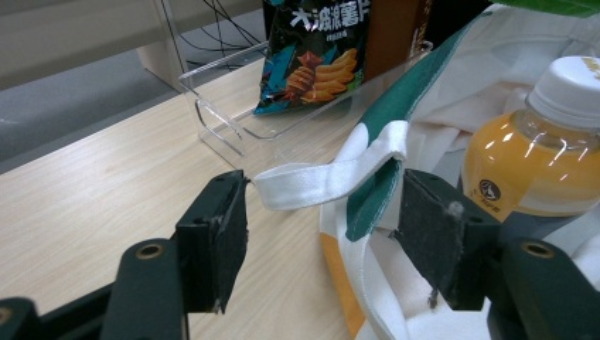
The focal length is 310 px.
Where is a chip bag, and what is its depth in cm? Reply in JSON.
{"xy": [313, 71], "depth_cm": 34.4}
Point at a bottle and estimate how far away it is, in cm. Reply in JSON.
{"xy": [529, 172], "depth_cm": 13.4}
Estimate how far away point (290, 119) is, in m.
0.394
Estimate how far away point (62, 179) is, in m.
0.330
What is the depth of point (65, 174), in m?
0.334
